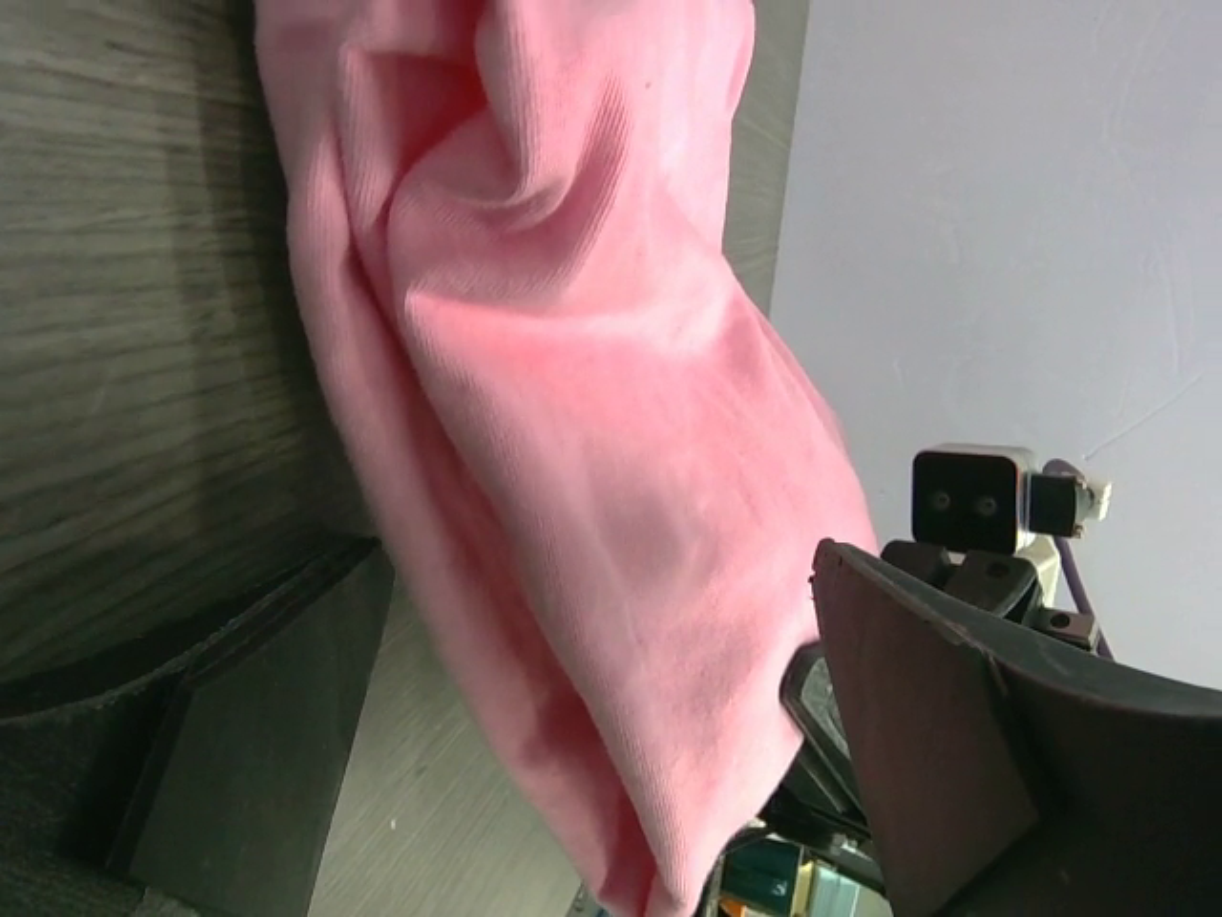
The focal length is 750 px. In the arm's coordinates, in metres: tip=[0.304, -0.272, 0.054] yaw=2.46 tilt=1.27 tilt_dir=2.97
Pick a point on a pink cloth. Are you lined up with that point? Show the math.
Pink cloth: at (571, 440)
Where the gripper would land, going straight down: (596, 554)
Offset right in the image ≈ -0.009 m
Offset up in the image ≈ 0.027 m
Image right, in the arm's axes = (cos(yaw), sin(yaw)) = (cos(2.46), sin(2.46)) = (-0.777, 0.630)
Image up, in the arm's axes = (-sin(yaw), cos(yaw)) = (-0.630, -0.777)
Move = offset right * image right + offset up * image up = -0.009 * (-0.777, 0.630) + 0.027 * (-0.630, -0.777) = (-0.010, -0.027) m
New position = tip + move = (0.304, -0.272) + (-0.010, -0.027) = (0.294, -0.299) m
Distance to move = sqrt((-0.010)^2 + (-0.027)^2) = 0.029 m
Lined up (within 0.02 m)? 0.029 >= 0.02, so no
